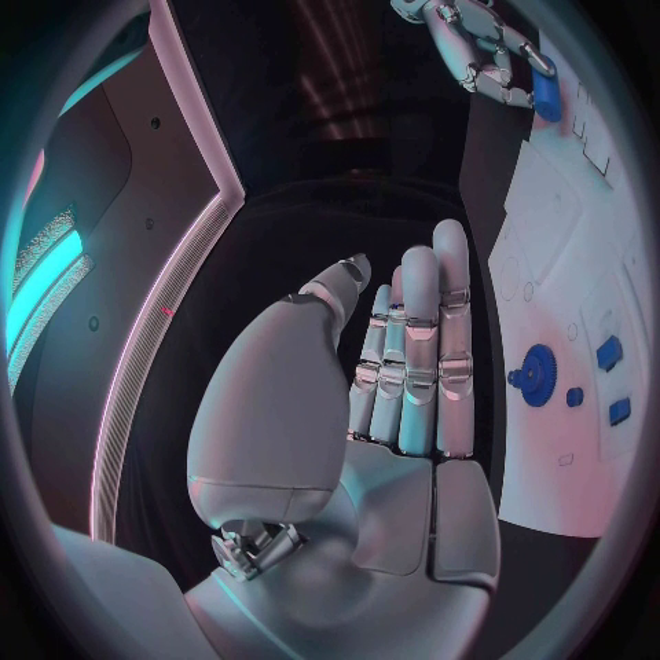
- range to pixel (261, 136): 98.2 centimetres
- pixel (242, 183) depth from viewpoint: 128.3 centimetres
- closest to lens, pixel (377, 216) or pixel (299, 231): Pixel (377, 216)
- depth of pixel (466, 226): 63.8 centimetres
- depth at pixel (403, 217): 72.9 centimetres
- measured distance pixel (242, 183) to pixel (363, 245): 126.5 centimetres
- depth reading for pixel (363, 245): 72.7 centimetres
